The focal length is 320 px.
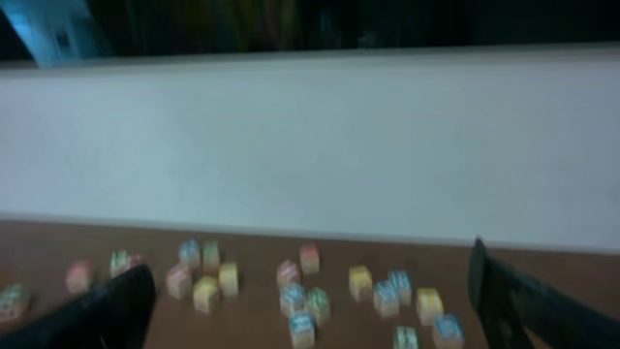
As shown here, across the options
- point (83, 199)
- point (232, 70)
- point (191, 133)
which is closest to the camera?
point (232, 70)

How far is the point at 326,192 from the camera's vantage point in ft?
2.18

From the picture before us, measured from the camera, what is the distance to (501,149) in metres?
0.58

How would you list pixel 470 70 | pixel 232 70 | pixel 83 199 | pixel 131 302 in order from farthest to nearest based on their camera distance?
pixel 83 199 → pixel 232 70 → pixel 470 70 → pixel 131 302

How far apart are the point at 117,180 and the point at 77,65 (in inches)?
10.45

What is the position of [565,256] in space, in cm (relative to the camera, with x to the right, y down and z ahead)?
(49.9, 16.1, 60.0)

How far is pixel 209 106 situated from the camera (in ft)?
2.09

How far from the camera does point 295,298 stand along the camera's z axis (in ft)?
1.57

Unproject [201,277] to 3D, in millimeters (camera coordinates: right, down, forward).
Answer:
(-195, 193, 578)

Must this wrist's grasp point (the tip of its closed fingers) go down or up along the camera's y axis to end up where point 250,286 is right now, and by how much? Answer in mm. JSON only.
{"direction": "down", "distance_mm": 164}

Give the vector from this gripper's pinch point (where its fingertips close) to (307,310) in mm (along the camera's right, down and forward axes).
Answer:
(1, 175, 384)

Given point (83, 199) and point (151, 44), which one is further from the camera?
point (83, 199)

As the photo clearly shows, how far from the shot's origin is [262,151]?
0.65 metres

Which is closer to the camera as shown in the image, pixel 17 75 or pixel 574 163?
pixel 574 163

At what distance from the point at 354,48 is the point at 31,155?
0.80m

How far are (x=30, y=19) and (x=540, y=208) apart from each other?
3.720 ft

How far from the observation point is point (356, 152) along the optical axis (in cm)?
62.3

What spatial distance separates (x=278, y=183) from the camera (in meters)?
0.67

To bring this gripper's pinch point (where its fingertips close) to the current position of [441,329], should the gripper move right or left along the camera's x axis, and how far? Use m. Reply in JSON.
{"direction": "right", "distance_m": 0.181}

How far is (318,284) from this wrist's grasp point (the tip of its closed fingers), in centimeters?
47.9

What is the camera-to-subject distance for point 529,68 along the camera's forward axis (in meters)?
0.53

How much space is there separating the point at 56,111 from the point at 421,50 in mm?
794

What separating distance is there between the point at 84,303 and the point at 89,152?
2.625 feet

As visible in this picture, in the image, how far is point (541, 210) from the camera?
0.60 meters

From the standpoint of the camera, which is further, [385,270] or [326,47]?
[326,47]

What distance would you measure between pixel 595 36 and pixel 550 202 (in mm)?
303

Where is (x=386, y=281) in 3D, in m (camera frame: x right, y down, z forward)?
(0.138, 0.189, 0.546)
